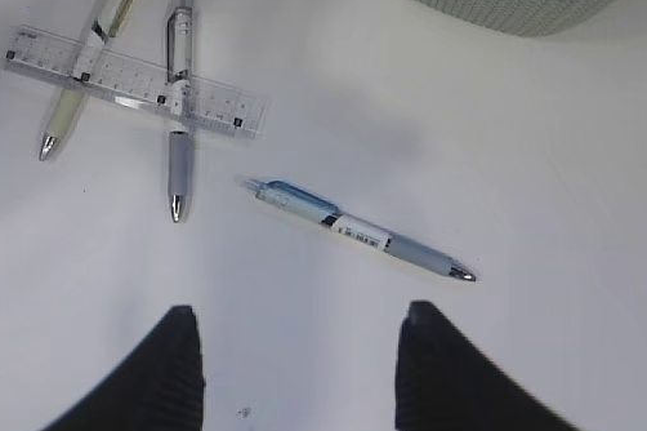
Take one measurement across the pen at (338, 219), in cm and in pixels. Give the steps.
Physical span ≈ 14.8 cm
Edge pixels: (247, 179), (474, 280)
Apparent span = √((474 - 247)² + (280 - 179)²) = 248 px
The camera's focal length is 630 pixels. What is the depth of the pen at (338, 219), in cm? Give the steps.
Distance from the camera = focal length × physical span / apparent span = 630 × 14.8 / 248 = 37.6 cm
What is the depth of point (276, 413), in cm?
36.3
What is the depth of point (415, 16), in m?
0.41
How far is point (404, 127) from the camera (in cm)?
39.4
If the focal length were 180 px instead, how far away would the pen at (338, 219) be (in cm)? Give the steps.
Distance from the camera = focal length × physical span / apparent span = 180 × 14.8 / 248 = 10.7 cm
